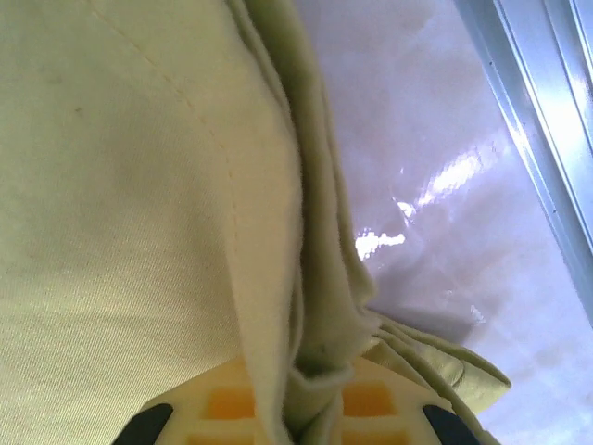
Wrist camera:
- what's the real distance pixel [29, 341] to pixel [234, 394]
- 2.3 inches
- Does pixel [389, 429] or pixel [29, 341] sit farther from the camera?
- pixel [29, 341]
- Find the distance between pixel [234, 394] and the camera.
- 2.8 inches
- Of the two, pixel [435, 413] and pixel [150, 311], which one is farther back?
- pixel [150, 311]
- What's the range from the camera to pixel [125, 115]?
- 3.3 inches
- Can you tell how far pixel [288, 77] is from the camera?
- 3.4 inches
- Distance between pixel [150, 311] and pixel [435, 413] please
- 2.9 inches
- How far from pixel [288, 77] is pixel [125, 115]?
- 1.5 inches
